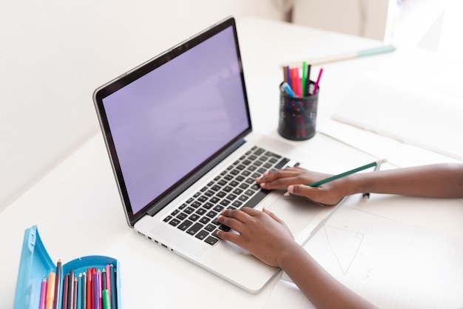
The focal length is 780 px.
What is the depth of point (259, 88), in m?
1.487
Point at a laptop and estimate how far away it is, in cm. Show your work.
Location: (195, 155)
Endpoints: (155, 57), (255, 290)
Apparent span = √((255 − 155)² + (290 − 57)²) = 254 px
Actual span ≈ 38.3 cm
Distance from the camera = focal length × actual span / apparent span = 780 × 38.3 / 254 = 117.6 cm
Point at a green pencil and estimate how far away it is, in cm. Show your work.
Location: (345, 174)
Endpoints: (285, 194), (386, 159)
Apparent span = √((386 − 285)² + (194 − 159)²) = 107 px
Actual span ≈ 16.2 cm
Distance from the camera = focal length × actual span / apparent span = 780 × 16.2 / 107 = 118.1 cm
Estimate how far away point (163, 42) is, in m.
1.540
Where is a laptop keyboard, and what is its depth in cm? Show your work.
Location: (225, 195)
Endpoints: (180, 229), (279, 155)
Apparent span = √((279 − 180)² + (229 − 155)²) = 124 px
Actual span ≈ 19.0 cm
Distance from the camera = focal length × actual span / apparent span = 780 × 19.0 / 124 = 119.5 cm
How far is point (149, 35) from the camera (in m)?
1.485
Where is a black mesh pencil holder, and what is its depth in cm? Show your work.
Location: (297, 115)
Endpoints: (294, 140), (311, 81)
Apparent span = √((311 − 294)² + (140 − 81)²) = 61 px
Actual span ≈ 10.3 cm
Distance from the camera = focal length × actual span / apparent span = 780 × 10.3 / 61 = 131.7 cm
